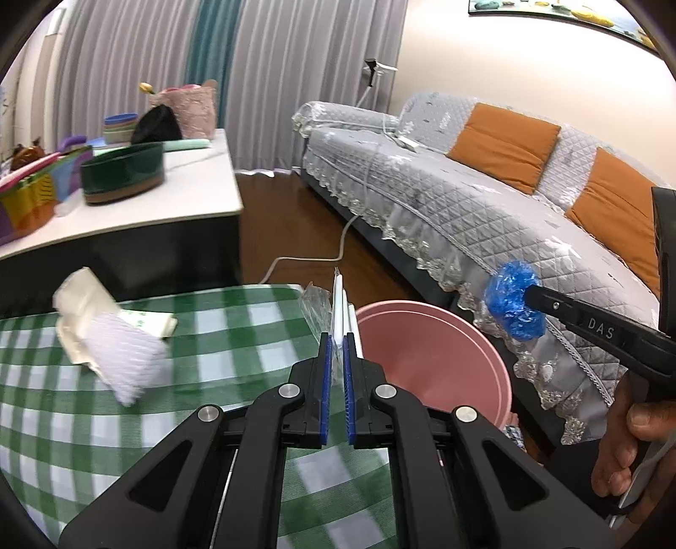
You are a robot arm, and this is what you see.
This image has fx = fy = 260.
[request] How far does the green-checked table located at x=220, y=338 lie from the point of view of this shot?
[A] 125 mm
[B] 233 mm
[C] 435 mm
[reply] [B]
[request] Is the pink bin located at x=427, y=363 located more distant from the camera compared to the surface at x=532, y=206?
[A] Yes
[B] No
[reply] [B]
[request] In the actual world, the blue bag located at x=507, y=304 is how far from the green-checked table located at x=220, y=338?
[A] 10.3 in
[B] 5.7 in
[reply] [A]
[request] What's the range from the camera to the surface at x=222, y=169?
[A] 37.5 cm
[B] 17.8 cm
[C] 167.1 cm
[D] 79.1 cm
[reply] [A]
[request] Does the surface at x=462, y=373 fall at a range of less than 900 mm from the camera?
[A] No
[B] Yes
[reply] [B]
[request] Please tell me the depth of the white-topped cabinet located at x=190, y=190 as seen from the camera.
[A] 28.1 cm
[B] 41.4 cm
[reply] [A]
